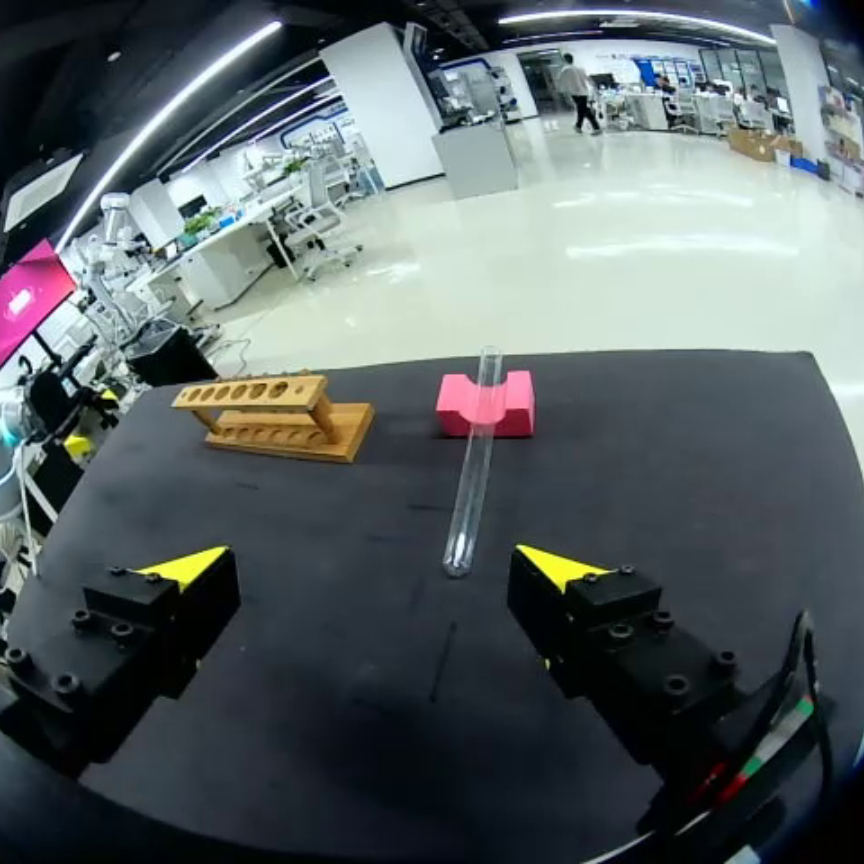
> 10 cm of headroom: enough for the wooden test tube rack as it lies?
yes
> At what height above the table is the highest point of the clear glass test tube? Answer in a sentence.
Measured up from the table, the highest point of the clear glass test tube is at 2.7 cm.
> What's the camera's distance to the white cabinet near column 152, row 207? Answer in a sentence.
Relative to the camera, the white cabinet near column 152, row 207 sits at a depth of 480.4 cm.
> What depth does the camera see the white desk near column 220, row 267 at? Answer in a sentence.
The distance between the lens and the white desk near column 220, row 267 is 339.5 cm.
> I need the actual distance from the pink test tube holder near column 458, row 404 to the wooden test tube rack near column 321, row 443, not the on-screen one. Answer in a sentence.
In the real scene, the pink test tube holder near column 458, row 404 and the wooden test tube rack near column 321, row 443 are separated by 14.6 cm, point to point.
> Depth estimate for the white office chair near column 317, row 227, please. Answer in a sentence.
The range from the camera to the white office chair near column 317, row 227 is 286.1 cm.
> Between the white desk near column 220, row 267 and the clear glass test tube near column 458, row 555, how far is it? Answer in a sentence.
As the crow flies, the clear glass test tube near column 458, row 555 to the white desk near column 220, row 267 is 393.0 cm.
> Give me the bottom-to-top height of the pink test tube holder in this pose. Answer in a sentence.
The pink test tube holder stands 3.7 cm high.
